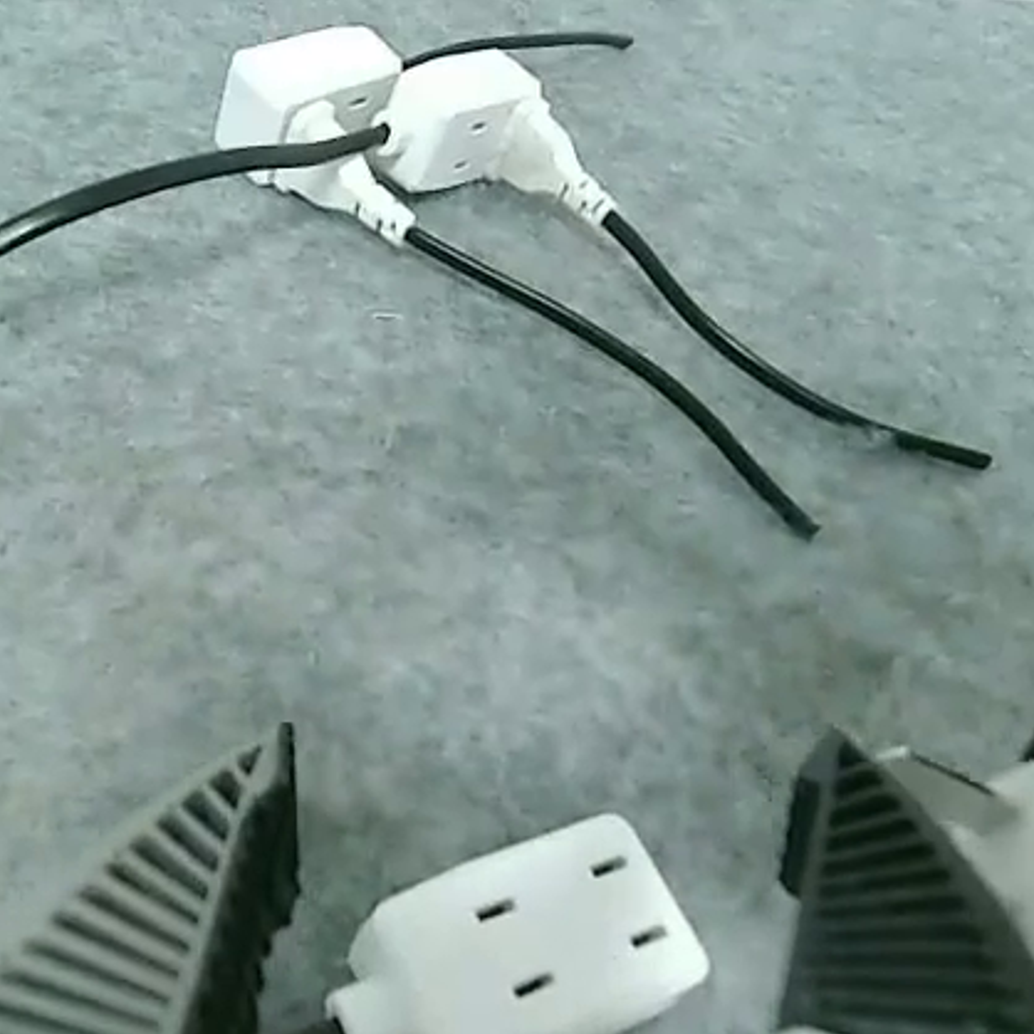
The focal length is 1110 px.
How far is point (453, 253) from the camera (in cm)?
29.6
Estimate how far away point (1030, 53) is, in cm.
52.4
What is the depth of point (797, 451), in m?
0.291
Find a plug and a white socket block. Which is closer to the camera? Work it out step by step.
Plug: pixel (540, 948), depth: about 16.8 cm
White socket block: pixel (347, 68), depth: about 29.5 cm
Compare the depths: 16.8 < 29.5
Closer: plug
